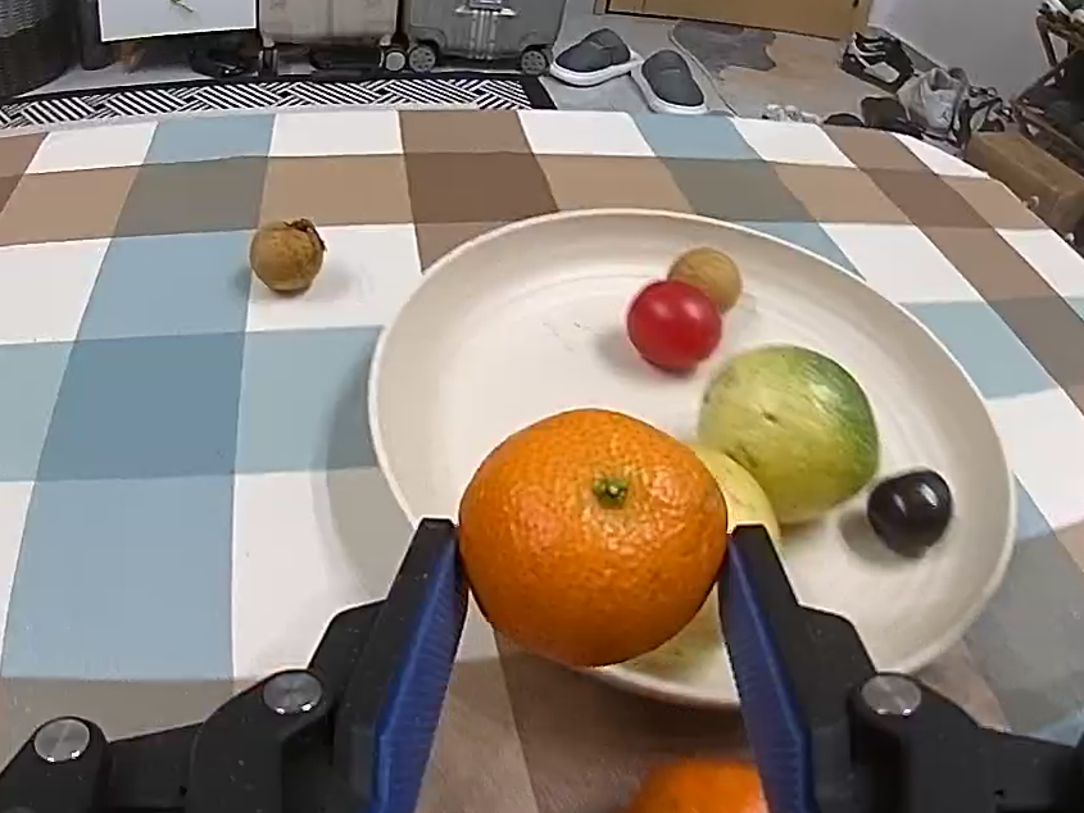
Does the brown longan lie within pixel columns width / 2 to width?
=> No
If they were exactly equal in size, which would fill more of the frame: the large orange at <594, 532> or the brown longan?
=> The large orange
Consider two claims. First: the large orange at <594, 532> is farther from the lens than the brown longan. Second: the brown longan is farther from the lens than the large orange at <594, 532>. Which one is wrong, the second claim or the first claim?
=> The first claim
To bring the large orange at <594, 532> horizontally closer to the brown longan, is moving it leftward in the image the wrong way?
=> No
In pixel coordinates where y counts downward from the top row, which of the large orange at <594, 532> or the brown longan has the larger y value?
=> The large orange
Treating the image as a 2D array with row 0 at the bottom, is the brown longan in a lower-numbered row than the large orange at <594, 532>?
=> No
